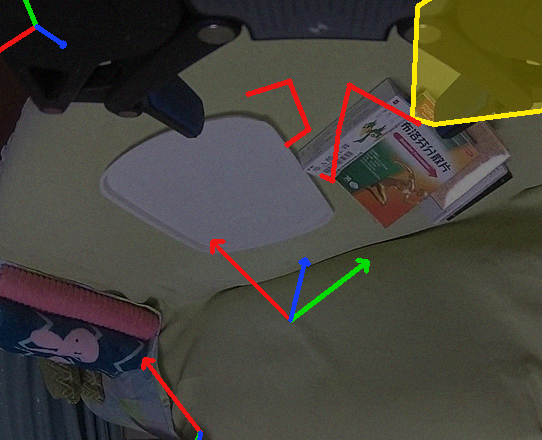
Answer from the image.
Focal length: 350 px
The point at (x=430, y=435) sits 20.4 inches from the camera.
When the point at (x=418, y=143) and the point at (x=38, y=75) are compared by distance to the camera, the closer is the point at (x=38, y=75).
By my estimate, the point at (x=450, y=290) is 22.6 inches from the camera.
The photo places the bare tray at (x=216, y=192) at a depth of 16.0 inches.
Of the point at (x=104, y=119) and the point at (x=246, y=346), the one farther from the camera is the point at (x=246, y=346).
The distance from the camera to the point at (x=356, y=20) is 2.1 inches.
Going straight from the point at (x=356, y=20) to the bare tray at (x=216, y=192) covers 14.2 inches.
